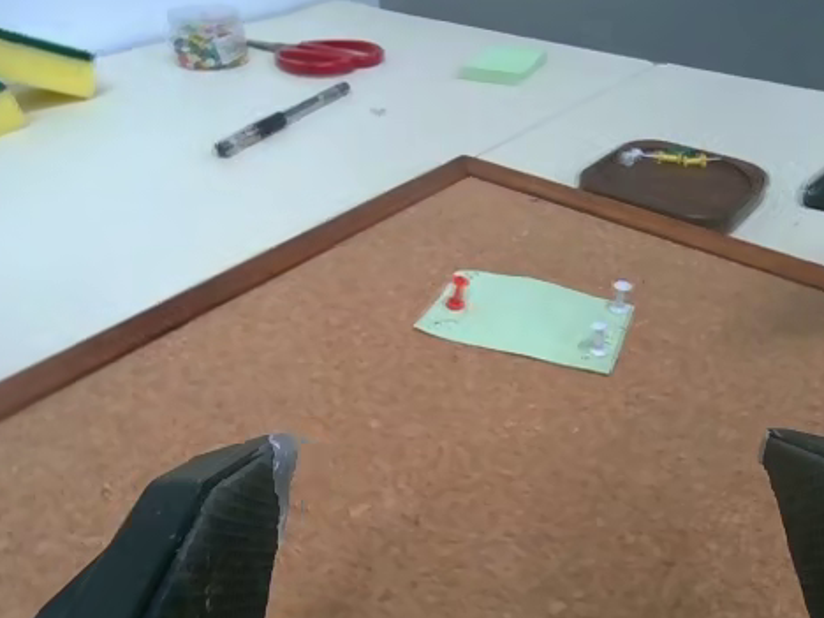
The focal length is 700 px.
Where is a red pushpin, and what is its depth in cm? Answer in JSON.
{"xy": [456, 300], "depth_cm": 27.3}
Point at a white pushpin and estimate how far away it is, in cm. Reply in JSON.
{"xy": [620, 286], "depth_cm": 26.8}
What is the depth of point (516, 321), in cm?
26.7
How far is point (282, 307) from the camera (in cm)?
27.3
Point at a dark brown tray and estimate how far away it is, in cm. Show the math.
Location: (719, 194)
Endpoints: (603, 157), (756, 203)
Apparent span = √((756 − 603)² + (203 − 157)²) = 160 px
Physical span ≈ 9.1 cm
Depth = focal length × physical span / apparent span = 700 × 9.1 / 160 = 39.8 cm
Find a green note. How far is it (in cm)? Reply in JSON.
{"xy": [518, 316], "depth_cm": 26.9}
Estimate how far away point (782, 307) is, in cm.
27.7
